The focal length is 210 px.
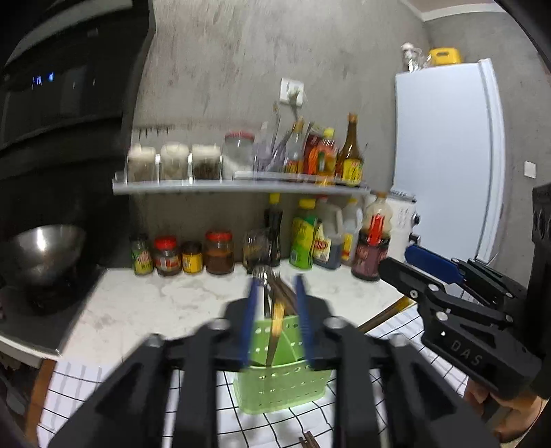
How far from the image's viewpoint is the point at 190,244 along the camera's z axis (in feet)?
2.065

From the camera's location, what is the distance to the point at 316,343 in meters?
0.067

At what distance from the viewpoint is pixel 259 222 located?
71.2 centimetres

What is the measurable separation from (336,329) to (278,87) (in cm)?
75.1

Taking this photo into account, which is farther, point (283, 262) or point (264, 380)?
point (283, 262)

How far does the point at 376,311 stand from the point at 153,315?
22.04 inches

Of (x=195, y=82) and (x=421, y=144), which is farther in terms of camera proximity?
(x=421, y=144)

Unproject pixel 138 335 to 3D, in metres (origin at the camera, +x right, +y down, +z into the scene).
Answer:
(-0.285, 0.228, 0.331)

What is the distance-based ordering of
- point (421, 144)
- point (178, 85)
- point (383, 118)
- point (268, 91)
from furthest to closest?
point (383, 118) > point (421, 144) > point (268, 91) > point (178, 85)

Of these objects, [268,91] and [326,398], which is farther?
[268,91]

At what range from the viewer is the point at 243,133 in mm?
541

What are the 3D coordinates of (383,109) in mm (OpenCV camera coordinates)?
(500, -535, 796)

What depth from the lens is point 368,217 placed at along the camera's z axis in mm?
643

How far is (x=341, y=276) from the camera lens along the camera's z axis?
686 millimetres

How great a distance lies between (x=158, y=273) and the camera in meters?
0.579

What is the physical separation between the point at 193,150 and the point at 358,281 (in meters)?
0.642

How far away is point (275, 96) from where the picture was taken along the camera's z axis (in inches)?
24.79

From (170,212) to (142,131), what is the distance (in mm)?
275

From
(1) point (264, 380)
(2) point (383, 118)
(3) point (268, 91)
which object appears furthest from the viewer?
(2) point (383, 118)

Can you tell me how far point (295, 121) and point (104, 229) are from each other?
731 millimetres

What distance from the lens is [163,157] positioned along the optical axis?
1.556 ft

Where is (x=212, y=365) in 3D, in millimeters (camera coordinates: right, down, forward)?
(-20, 44, 54)

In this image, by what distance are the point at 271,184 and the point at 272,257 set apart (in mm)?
260
